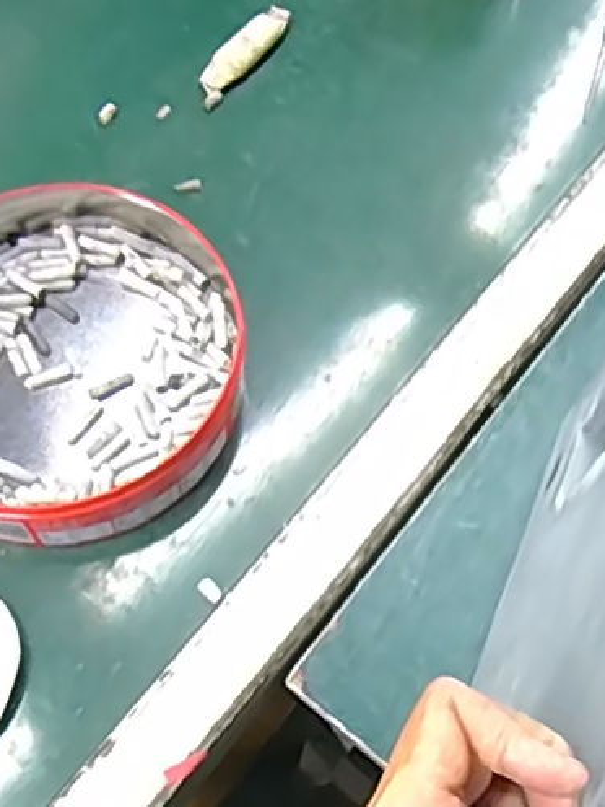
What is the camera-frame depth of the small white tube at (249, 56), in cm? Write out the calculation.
Edges: (203, 99), (291, 13)
Actual span across the line of sight ≈ 10.3 cm
Span in pixels = √((291 - 203)² + (99 - 13)²) = 123 px
Focal length ≈ 920 px
Depth = focal length · actual span / span in pixels = 920 · 10.3 / 123 = 77.0 cm
